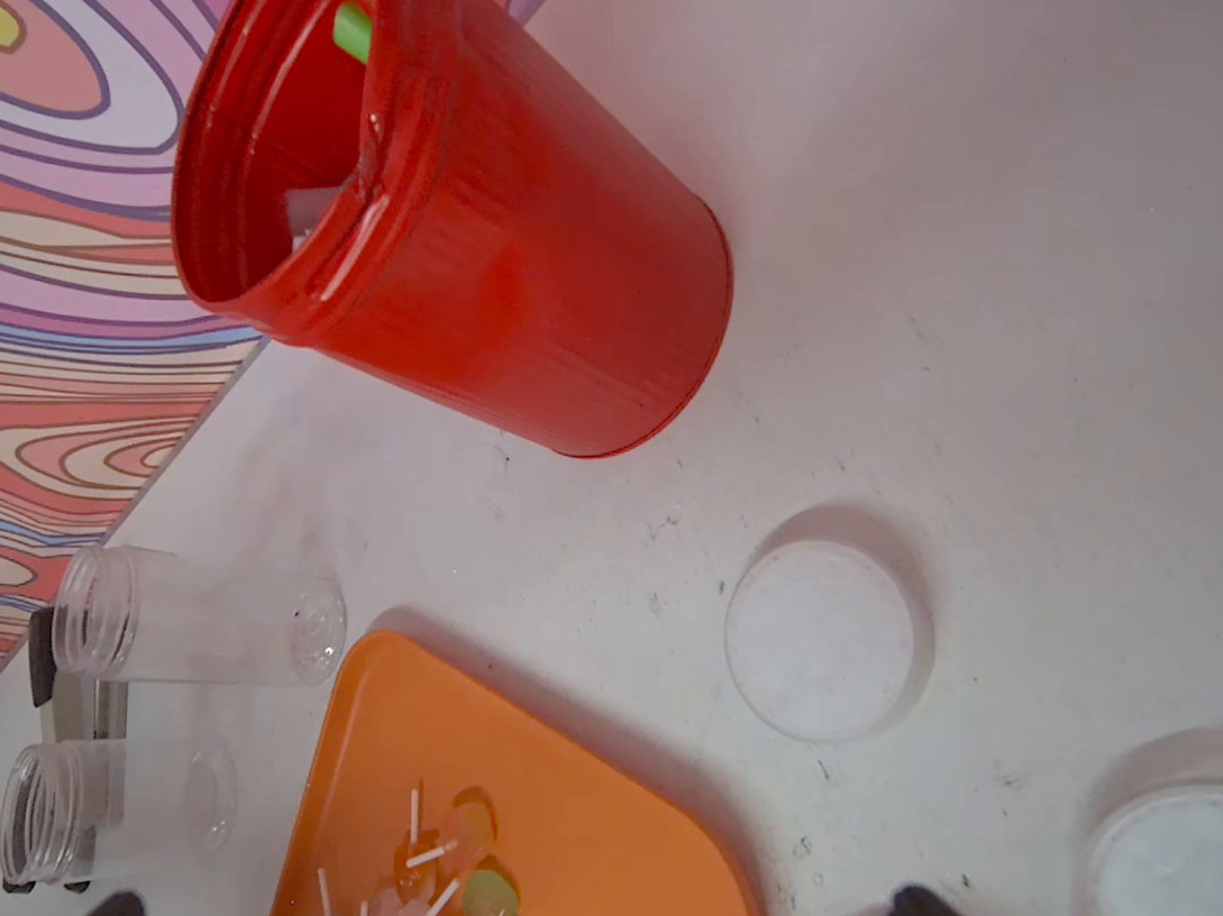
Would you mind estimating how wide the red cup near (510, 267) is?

10.2 centimeters

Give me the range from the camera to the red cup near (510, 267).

20.4 centimeters

